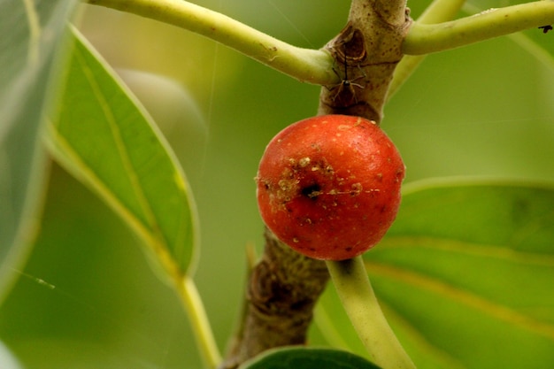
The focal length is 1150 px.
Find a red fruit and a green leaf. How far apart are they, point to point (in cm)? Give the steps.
Red fruit: pixel (330, 186), depth ≈ 12.4 cm
Green leaf: pixel (125, 160), depth ≈ 17.5 cm
Gap in the image plane ≈ 2.9 cm
Depth gap = 17.5 − 12.4 = 5.1 cm
Straight-line distance = √(gap in the image plane² + depth gap²) = √(2.9² + 5.1²) = 5.9 cm
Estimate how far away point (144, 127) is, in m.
0.166
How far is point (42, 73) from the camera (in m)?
0.097
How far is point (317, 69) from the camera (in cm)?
12.8
